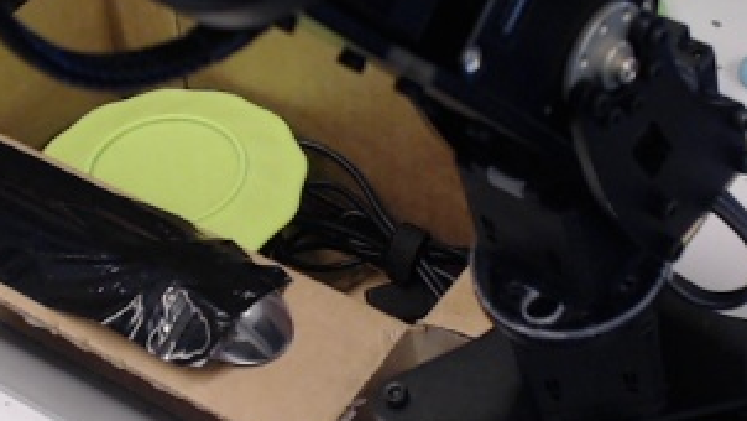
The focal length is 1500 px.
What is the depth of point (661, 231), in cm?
27.3
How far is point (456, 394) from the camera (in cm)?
33.8
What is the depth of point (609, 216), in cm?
25.9
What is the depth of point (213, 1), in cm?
18.5
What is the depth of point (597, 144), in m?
0.242
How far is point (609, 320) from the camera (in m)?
0.285
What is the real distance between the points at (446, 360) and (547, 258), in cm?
7.1
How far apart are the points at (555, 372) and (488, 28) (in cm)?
11.4
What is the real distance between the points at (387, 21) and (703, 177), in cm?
9.4
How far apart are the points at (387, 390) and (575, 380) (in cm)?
5.0
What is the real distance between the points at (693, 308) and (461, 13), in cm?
14.2
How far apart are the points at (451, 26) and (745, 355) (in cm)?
14.0
